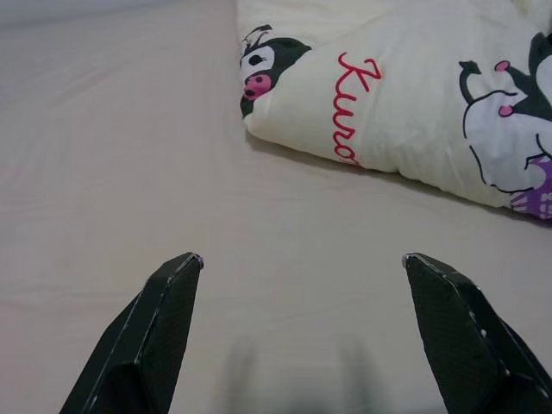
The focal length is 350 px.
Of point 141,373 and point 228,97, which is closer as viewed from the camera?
point 141,373

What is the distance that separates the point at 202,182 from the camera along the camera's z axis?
40.8 cm

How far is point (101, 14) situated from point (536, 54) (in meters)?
0.905

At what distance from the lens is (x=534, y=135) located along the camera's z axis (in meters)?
0.277

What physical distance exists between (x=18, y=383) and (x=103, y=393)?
30.9 centimetres

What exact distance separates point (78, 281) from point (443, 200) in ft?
1.198

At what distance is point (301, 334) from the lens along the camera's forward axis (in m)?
0.281

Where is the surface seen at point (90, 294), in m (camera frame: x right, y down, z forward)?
(-0.176, 0.082, 0.331)

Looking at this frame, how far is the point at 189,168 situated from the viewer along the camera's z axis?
42.6 cm

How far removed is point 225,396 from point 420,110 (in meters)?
0.285

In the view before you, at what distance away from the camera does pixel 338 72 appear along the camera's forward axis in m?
0.342

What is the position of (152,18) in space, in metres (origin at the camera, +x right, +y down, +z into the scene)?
(-0.284, -0.426, 0.789)

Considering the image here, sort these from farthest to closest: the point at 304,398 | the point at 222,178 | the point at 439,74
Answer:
the point at 222,178, the point at 439,74, the point at 304,398

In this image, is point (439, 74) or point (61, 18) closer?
point (439, 74)

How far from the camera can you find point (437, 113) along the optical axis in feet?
1.006

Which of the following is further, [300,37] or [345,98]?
[300,37]

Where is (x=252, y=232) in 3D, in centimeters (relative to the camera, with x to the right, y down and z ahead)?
(-2.6, 2.5, 35.0)

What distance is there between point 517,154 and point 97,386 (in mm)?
327

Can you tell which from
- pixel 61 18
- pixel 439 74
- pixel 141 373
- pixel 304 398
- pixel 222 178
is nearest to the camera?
pixel 141 373

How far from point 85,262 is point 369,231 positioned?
0.283 metres

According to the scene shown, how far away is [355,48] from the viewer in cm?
34.7

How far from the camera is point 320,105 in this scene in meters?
0.351

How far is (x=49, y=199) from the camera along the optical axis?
0.427 meters
